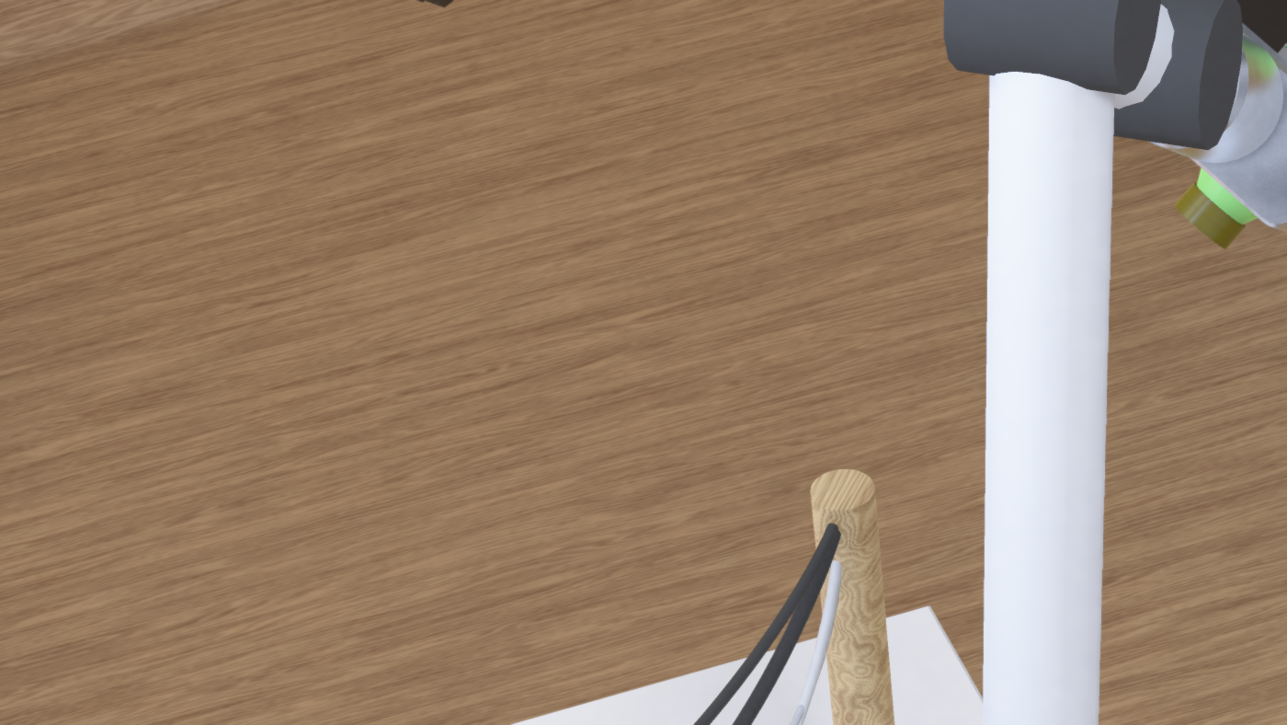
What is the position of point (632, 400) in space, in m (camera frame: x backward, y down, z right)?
(-3.743, 0.032, -0.009)

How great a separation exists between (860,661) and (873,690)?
20mm

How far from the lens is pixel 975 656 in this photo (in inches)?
135.77

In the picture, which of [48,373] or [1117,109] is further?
[48,373]

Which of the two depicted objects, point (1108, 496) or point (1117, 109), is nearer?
point (1117, 109)

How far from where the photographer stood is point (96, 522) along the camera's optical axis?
368.5cm

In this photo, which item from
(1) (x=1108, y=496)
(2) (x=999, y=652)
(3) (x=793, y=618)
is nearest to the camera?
(2) (x=999, y=652)

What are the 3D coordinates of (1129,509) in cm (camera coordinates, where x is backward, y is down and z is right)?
(-356.9, 11.8, 39.2)

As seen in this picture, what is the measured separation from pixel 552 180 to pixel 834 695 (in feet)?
6.52

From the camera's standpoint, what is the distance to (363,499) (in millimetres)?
3675

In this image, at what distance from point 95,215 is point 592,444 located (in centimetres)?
60.0

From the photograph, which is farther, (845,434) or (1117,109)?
(845,434)

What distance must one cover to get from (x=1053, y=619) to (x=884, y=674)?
0.38 m

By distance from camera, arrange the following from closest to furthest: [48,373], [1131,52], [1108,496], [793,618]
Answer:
[1131,52] < [793,618] < [1108,496] < [48,373]

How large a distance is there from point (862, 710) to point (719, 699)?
186 mm

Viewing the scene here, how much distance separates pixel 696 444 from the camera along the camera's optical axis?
3.69 m

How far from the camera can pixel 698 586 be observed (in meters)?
3.55

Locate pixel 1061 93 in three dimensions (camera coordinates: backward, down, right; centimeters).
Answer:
(-156.6, -9.5, 14.8)

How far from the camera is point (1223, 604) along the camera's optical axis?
3468mm

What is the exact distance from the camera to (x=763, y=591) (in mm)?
3534

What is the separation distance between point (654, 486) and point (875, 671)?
1616mm

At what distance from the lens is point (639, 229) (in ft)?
12.91

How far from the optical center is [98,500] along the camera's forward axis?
145.96 inches
